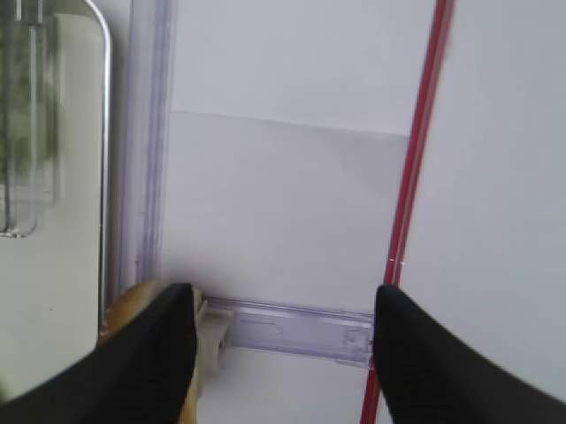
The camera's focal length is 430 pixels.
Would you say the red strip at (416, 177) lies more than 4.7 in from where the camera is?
Yes

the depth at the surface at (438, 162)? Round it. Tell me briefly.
11 in.

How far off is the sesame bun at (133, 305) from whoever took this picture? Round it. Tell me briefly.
Around 9 in.

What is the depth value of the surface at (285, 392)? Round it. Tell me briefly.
Estimated at 12 in.

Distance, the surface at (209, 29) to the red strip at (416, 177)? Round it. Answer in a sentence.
They're about 6 in apart.

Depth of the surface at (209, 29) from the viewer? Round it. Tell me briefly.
10 in or so.

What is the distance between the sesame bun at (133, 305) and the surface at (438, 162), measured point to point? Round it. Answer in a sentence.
They're about 8 in apart.

